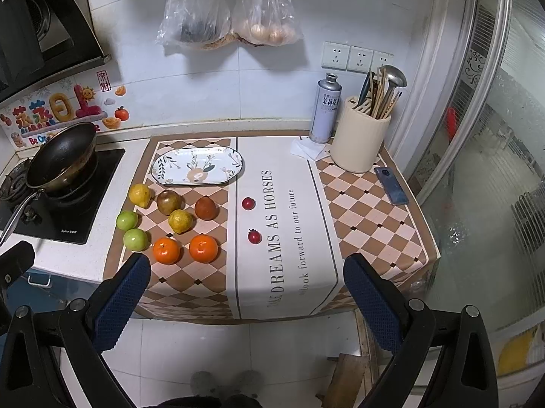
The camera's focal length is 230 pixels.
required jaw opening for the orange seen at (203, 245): 6 cm
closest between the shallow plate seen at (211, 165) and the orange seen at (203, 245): the orange
